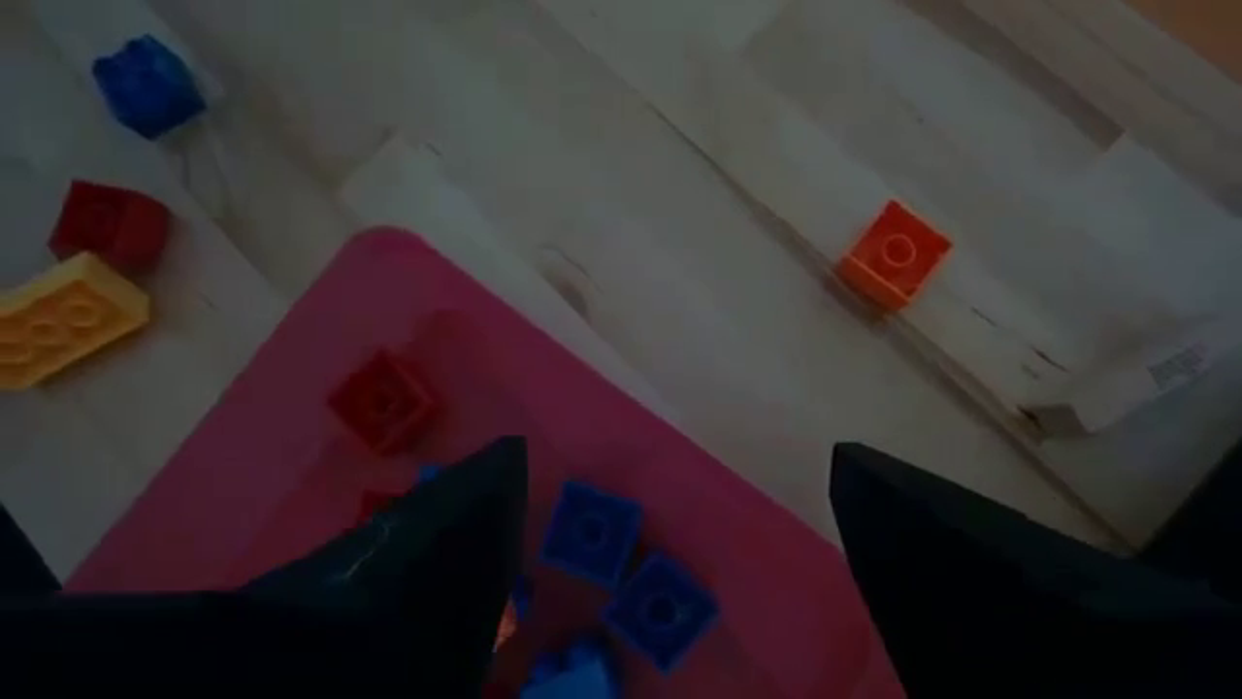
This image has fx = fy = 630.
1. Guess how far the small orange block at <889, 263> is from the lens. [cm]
approximately 25.0 cm
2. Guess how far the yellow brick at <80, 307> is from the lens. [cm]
approximately 26.5 cm
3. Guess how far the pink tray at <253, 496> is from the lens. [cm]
approximately 27.2 cm
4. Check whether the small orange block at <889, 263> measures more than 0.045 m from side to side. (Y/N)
N
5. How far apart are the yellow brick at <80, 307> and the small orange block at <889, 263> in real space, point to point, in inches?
approximately 13.3 in
